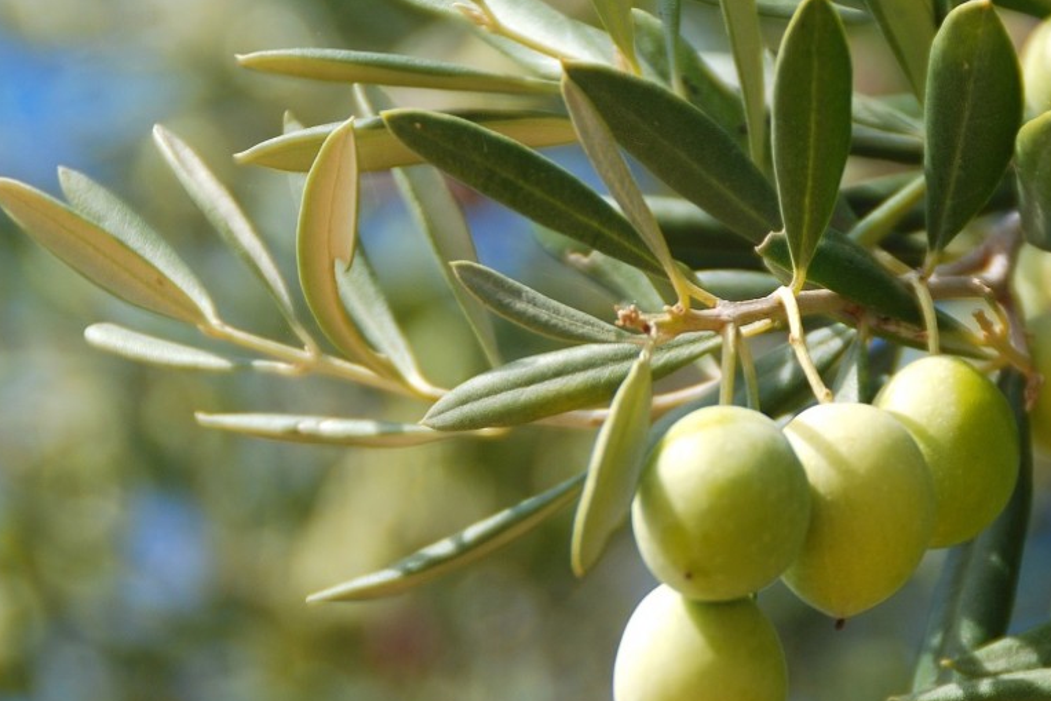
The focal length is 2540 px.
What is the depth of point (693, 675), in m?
0.26
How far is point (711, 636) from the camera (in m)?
0.26
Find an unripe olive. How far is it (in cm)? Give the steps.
Pixel: (860, 507)
Opposite edges: (856, 613), (860, 404)
Size in pixels = √((860 - 856)² + (613 - 404)²) = 209 px
True size ≈ 2.1 cm
Distance from the camera = focal length · true size / size in pixels = 2540 · 2.1 / 209 = 25.5 cm
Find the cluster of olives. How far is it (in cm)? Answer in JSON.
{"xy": [791, 532], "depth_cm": 24.9}
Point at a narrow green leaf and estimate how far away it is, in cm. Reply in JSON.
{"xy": [951, 635], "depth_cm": 29.8}
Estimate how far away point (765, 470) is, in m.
0.24
